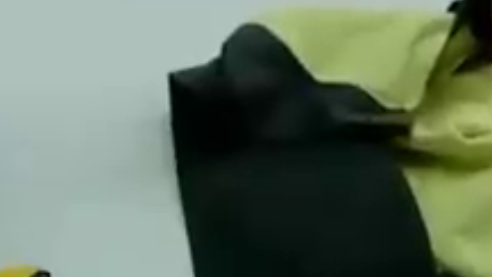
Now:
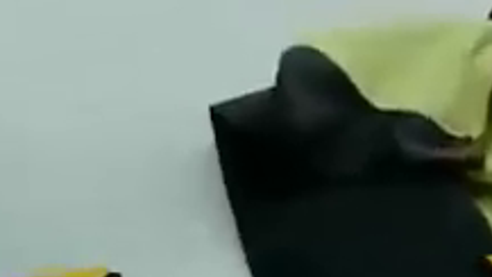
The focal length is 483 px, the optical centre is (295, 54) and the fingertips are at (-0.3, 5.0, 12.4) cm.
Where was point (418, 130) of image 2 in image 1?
[350, 98]
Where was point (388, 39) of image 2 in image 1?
[338, 23]
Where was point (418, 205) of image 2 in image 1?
[343, 166]
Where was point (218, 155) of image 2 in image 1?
[171, 118]
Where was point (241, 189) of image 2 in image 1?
[187, 148]
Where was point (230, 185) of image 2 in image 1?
[178, 144]
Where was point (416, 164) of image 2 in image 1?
[340, 127]
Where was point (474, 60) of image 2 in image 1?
[420, 43]
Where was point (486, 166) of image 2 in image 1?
[412, 133]
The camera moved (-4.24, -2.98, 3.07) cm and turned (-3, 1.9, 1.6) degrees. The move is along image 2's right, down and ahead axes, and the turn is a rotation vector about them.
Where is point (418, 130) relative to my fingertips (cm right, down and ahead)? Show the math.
Same point in image 1: (350, 98)
Lens distortion: small
Without the rotation = (350, 98) rotated by (3, -1.9, -1.6) degrees = (335, 71)
Shift in x = 335 - 418 = -83 px
Pixels from centre = 335 - 295 = 40 px
Depth = (focal length * move right - pixels from centre * move ahead) / shift = (483 * (-4.24) - 40 * 3.07) / (-83) = (-2047.92 - 122.8) / (-83) = -2170.72 / (-83) = 26.2 cm
Right of the camera ≈ 6.9 cm
Down from the camera ≈ 4.2 cm
Offset = (right, down, depth) - fingertips = (6.9, 4.2, 26.2) - (-0.3, 5.0, 12.4) = (7.2, -0.8, 13.8) cm
Between the fingers? no
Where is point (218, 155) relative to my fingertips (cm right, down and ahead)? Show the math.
Same point in image 1: (171, 118)
Lens distortion: small
Without the rotation = (171, 118) rotated by (3, -1.9, -1.6) degrees = (156, 97)
Shift in x = 156 - 218 = -62 px
Pixels from centre = 156 - 295 = -139 px
Depth = (focal length * move right - pixels from centre * move ahead) / shift = (483 * (-4.24) - (-139) * 3.07) / (-62) = (-2047.92 - (-426.73)) / (-62) = -1621.19 / (-62) = 26.1 cm
Right of the camera = (x - centre x) * depth / focal length = (218 - 295) * 26.1 / 483 = -4.2 cm
Down from the camera = (y - centre y) * depth / focal length = (155 - 54) * 26.1 / 483 = 5.5 cm
Offset = (right, down, depth) - fingertips = (-4.2, 5.5, 26.1) - (-0.3, 5.0, 12.4) = (-3.9, 0.5, 13.7) cm
Between the fingers? no
